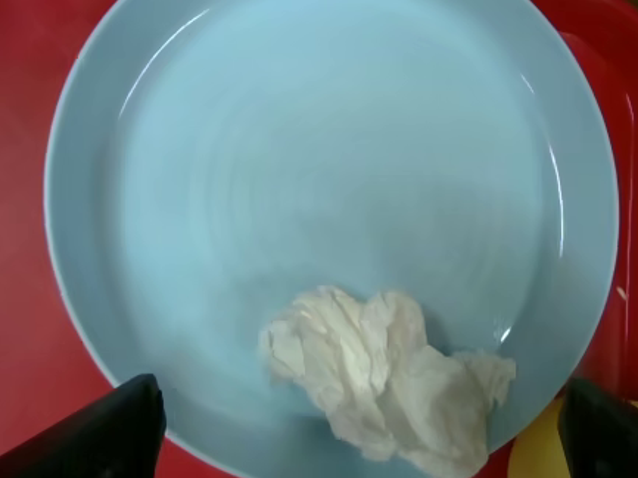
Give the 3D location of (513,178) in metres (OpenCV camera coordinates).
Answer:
(0.075, -0.023, 0.178)

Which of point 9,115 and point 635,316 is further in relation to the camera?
point 635,316

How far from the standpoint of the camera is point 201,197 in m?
0.161

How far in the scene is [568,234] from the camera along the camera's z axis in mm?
172

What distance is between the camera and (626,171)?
0.188 metres

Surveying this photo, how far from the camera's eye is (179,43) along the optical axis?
0.159m

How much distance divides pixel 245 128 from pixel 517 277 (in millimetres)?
113

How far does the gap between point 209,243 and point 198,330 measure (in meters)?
0.028

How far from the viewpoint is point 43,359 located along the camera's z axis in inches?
6.01

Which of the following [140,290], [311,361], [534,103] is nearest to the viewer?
[311,361]

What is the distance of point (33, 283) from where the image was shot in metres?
0.154

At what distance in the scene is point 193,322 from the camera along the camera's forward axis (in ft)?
0.516

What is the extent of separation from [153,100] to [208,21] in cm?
3.2

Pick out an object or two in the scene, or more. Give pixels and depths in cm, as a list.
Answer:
- crumpled white tissue (388, 384): 13.0 cm
- round light-blue plate (263, 156): 16.5 cm

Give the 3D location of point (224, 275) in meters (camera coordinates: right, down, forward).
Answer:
(-0.030, 0.012, 0.160)

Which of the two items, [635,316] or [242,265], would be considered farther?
[635,316]

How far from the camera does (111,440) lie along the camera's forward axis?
0.081 meters

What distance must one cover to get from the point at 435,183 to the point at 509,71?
5.2cm
